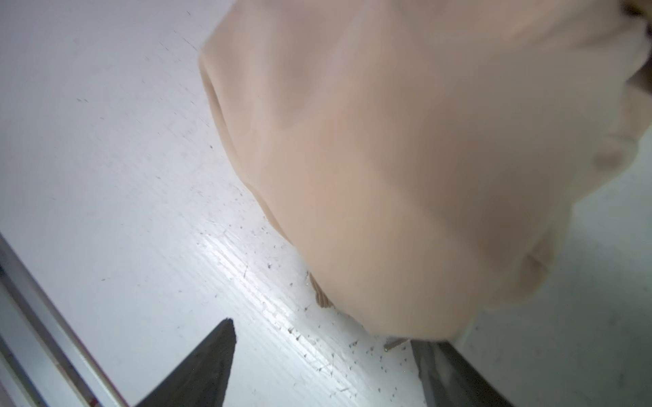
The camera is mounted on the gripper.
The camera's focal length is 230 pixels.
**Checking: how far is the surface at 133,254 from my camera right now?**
17.2 centimeters

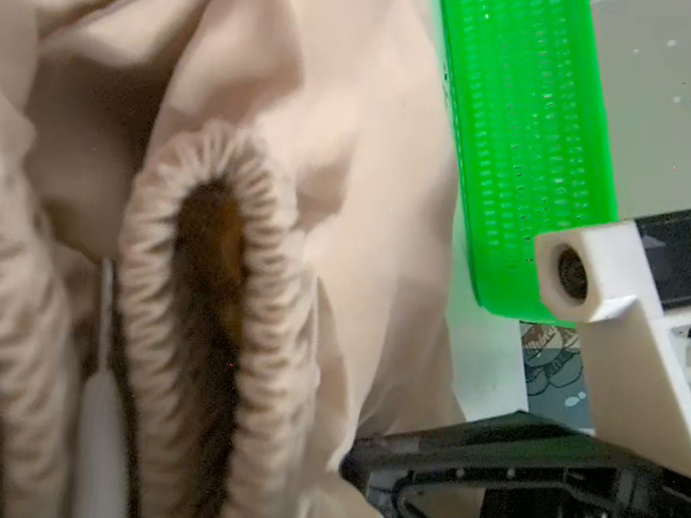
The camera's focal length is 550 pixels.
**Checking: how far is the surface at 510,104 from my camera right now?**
44.6 centimeters

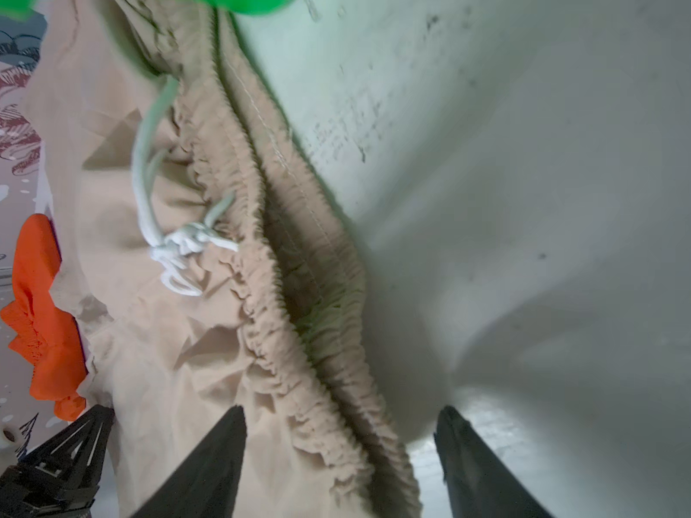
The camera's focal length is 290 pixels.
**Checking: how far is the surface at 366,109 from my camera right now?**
11.8 centimeters

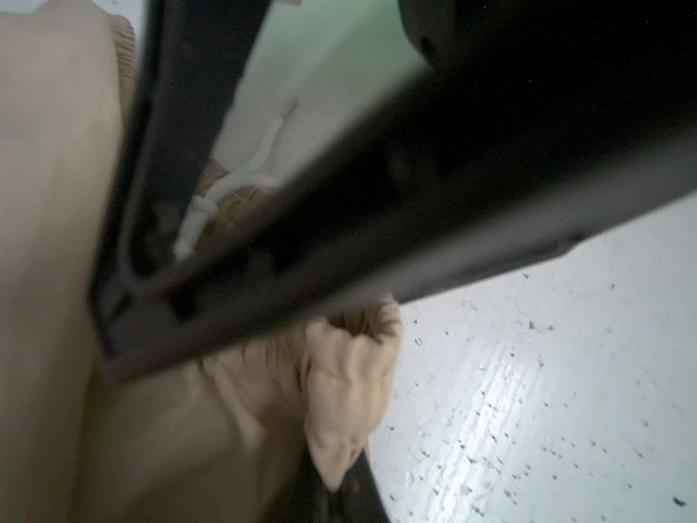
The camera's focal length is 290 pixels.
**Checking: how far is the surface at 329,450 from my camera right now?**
7.7 centimeters

